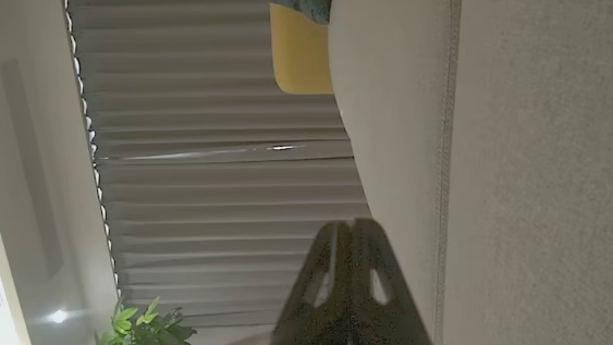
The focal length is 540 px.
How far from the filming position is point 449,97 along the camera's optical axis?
0.612 m

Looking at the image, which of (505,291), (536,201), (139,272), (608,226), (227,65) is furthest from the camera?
(139,272)

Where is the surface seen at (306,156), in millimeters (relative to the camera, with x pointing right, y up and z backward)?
(5, 121, -4085)

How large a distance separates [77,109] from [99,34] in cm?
56.9

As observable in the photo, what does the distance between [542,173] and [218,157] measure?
3940 mm

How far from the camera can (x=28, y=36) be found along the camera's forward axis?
3845 millimetres

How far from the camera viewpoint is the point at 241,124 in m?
4.029

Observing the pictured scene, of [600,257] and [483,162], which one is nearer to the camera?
[600,257]

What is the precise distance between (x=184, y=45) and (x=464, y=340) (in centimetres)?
375.0

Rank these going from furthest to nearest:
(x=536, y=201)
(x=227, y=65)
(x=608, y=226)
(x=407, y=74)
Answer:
(x=227, y=65) > (x=407, y=74) > (x=536, y=201) > (x=608, y=226)

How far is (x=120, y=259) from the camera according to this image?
14.389 feet

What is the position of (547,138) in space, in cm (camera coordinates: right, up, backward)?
(10.7, 1.5, -23.3)

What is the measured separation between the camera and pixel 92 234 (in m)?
4.318

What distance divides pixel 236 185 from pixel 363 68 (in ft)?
10.093

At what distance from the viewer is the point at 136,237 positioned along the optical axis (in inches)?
170.09

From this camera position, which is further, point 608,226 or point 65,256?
point 65,256

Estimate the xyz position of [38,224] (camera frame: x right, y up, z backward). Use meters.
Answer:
(-1.894, -0.375, -3.927)

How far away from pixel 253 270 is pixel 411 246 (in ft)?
12.368

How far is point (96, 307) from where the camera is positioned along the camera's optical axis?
4531 mm

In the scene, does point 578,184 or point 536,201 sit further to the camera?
point 536,201

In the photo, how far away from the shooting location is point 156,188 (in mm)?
4194

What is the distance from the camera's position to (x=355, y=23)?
1413mm

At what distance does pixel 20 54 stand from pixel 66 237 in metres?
1.417
